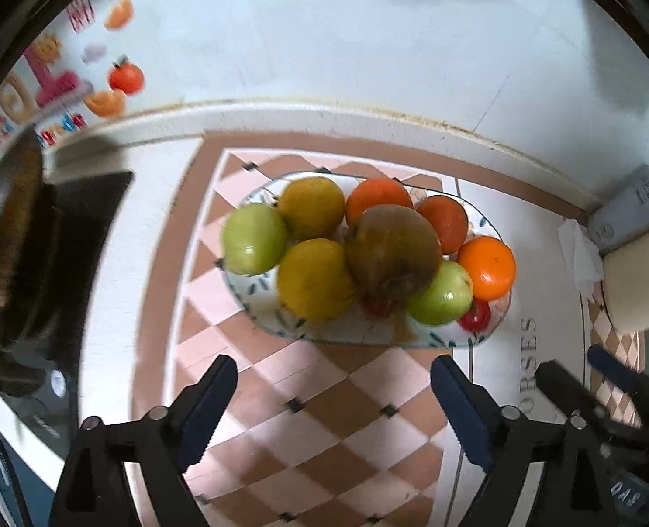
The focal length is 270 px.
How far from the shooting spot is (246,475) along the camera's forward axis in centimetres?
17.4

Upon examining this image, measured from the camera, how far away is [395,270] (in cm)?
15.5

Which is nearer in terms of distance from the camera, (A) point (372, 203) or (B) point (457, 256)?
(A) point (372, 203)

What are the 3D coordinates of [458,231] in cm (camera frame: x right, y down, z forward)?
(11.6, -3.0, 21.0)

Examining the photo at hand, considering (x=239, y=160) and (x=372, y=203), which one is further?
(x=239, y=160)

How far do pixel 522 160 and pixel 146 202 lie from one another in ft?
1.61

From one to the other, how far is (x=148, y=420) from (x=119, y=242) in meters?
0.27

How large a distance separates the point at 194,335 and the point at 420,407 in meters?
0.22

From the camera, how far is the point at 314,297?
176 mm

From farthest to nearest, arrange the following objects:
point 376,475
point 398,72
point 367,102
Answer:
point 367,102 > point 398,72 > point 376,475

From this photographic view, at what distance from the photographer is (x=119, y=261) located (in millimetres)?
237

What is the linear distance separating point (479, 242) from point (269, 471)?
275mm

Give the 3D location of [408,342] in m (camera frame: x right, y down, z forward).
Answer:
(0.067, 0.063, 0.199)

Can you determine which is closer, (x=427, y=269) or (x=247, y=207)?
(x=427, y=269)

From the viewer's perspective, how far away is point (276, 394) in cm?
20.4

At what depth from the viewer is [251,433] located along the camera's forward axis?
19.0 centimetres

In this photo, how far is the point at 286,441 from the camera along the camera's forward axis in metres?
0.19

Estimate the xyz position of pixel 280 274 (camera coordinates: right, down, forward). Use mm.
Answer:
(-31, 7, 186)

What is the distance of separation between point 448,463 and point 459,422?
188 mm

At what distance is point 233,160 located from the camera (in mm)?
287

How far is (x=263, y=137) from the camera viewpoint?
30.1 centimetres

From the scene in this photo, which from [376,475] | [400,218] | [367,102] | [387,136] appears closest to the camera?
[400,218]

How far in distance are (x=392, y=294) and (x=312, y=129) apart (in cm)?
23.4
